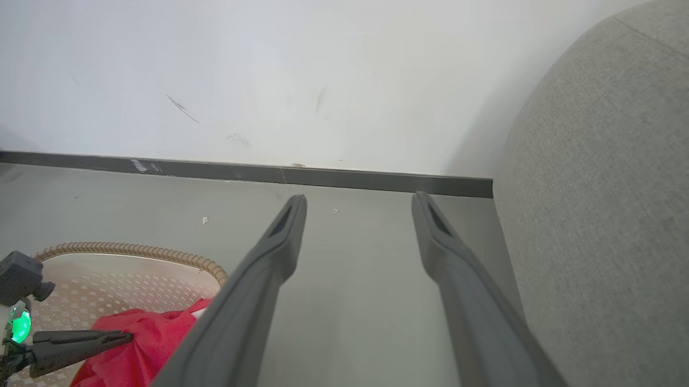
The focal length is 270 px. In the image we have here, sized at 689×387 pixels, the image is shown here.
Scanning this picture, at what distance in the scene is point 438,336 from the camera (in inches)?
13.26

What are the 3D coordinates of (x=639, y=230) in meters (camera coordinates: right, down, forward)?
(0.156, 0.020, 0.133)

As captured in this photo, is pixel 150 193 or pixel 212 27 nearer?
pixel 212 27

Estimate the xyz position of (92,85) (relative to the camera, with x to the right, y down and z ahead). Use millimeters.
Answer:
(-441, -187, 447)

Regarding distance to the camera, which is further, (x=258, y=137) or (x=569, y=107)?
(x=258, y=137)

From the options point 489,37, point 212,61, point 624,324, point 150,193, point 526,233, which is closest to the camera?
point 624,324

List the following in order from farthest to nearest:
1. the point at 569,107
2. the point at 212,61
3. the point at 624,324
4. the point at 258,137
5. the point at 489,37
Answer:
the point at 258,137, the point at 212,61, the point at 489,37, the point at 569,107, the point at 624,324

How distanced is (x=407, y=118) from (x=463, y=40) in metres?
0.12

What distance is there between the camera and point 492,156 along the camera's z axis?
1.357 feet

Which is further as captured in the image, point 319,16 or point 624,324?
point 319,16

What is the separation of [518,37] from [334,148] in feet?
0.94

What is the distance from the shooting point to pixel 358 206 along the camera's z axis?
49.2 cm

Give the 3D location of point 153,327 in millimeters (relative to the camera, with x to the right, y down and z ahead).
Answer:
(-198, 142, 270)

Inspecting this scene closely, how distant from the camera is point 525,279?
0.24 m

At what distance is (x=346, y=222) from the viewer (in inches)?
18.43

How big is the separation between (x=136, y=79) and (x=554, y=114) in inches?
22.29

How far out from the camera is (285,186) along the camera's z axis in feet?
1.77

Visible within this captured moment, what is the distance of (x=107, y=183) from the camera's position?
593mm

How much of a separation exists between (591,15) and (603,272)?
0.27m

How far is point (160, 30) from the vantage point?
1.171 ft

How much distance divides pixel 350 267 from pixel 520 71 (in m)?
0.34

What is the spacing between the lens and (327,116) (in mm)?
413

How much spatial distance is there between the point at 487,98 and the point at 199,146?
19.54 inches
